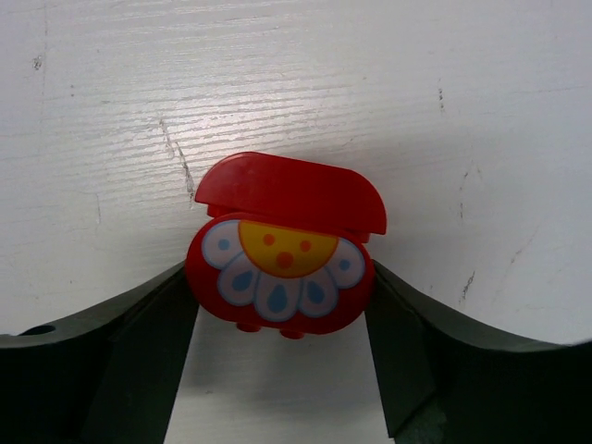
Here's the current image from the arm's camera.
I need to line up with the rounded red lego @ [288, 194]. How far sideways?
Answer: Right: 0.4 centimetres
